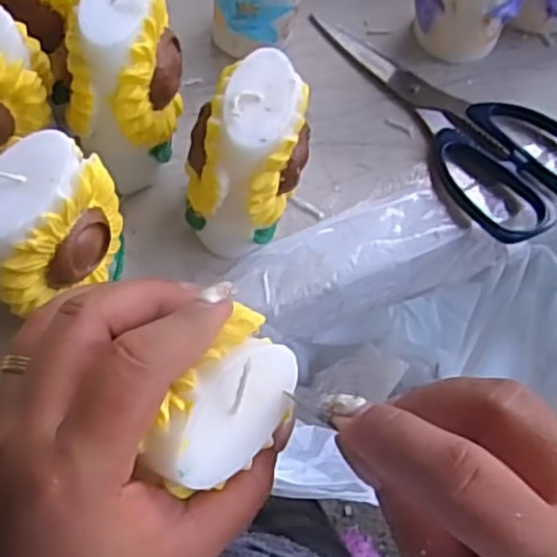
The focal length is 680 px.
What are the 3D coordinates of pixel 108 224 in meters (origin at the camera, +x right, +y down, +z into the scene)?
(-0.074, -0.023, 0.291)

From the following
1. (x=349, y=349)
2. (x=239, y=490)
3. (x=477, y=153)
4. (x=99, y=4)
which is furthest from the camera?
(x=349, y=349)

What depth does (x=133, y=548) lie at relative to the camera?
0.591 ft

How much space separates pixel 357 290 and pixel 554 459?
0.19m

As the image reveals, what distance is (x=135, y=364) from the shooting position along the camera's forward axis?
0.18 m

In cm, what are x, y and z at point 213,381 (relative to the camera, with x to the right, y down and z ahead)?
(-1.9, 3.0, 19.3)

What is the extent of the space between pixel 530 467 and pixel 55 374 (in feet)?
0.43

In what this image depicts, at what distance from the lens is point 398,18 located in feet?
1.45

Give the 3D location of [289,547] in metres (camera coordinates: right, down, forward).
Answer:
(0.006, 0.167, 0.418)

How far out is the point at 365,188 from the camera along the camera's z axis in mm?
387

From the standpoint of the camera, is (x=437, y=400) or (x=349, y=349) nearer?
(x=437, y=400)

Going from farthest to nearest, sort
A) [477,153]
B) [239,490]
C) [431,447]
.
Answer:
[477,153]
[239,490]
[431,447]

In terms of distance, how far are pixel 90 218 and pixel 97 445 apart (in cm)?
12.8

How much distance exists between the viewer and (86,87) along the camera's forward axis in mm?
302

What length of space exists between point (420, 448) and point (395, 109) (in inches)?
10.68

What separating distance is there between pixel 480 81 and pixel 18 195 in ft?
0.94

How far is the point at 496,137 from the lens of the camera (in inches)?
15.62

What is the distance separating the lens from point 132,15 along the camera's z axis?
294 millimetres

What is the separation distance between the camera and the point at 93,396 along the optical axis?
175 millimetres

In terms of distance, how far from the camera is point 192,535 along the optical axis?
0.645 ft

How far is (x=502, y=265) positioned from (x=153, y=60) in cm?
23.9

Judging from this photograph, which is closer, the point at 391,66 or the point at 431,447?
the point at 431,447

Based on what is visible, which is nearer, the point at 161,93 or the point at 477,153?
the point at 161,93
